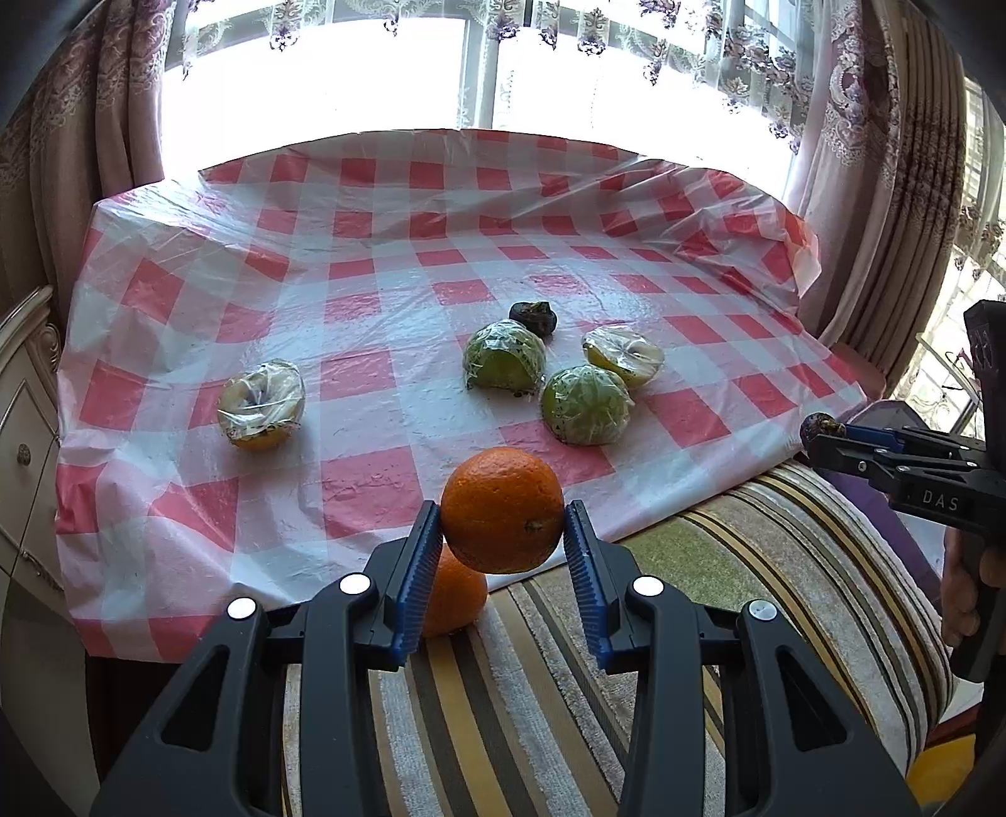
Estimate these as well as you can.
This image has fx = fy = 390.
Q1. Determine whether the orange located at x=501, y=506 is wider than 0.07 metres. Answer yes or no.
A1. No.

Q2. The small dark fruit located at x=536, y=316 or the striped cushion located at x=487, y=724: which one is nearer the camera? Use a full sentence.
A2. When the small dark fruit located at x=536, y=316 and the striped cushion located at x=487, y=724 are compared by distance to the camera, the closer is the striped cushion.

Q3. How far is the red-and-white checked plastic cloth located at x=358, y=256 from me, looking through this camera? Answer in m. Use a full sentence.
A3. The camera sees the red-and-white checked plastic cloth located at x=358, y=256 at a depth of 0.459 metres.

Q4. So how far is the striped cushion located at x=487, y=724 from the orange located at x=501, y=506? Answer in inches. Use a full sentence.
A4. The actual distance between the striped cushion located at x=487, y=724 and the orange located at x=501, y=506 is close to 3.4 inches.

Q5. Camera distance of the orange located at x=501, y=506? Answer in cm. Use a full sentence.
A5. The distance from the camera to the orange located at x=501, y=506 is 10.8 centimetres.

